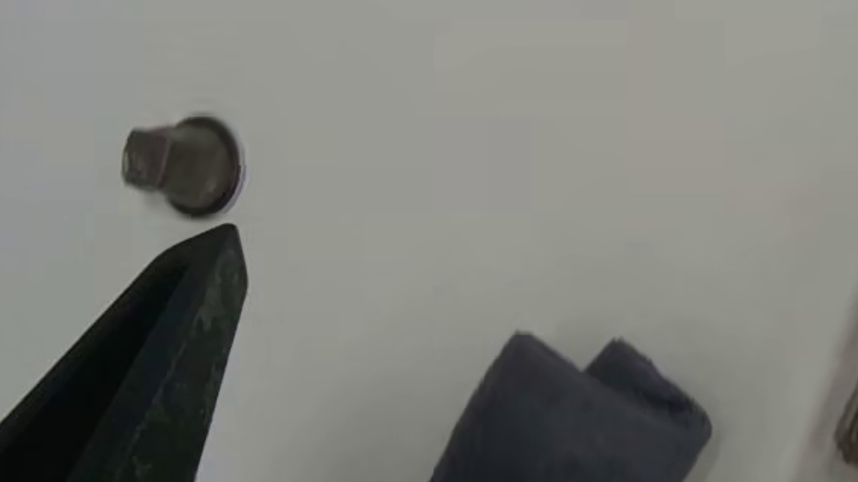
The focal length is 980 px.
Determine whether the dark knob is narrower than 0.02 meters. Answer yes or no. No
